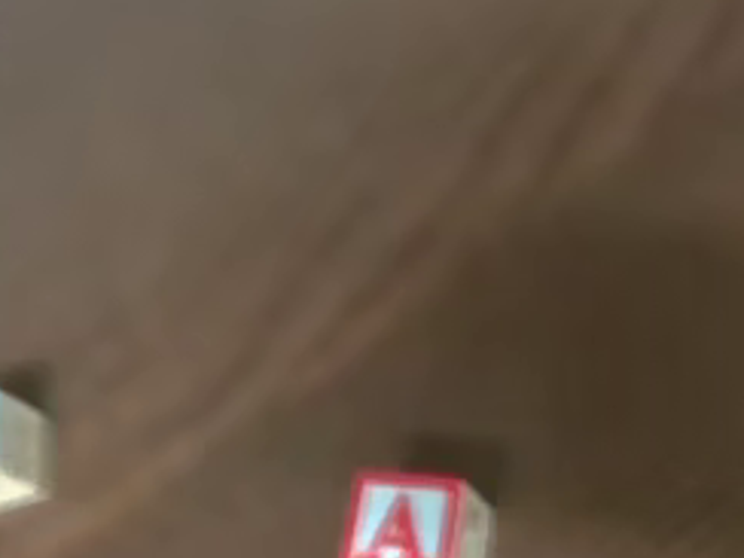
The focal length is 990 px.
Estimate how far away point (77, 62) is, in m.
0.396
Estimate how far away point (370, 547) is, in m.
0.248
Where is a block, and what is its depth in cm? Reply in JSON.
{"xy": [422, 519], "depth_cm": 24.6}
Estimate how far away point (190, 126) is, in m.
0.362
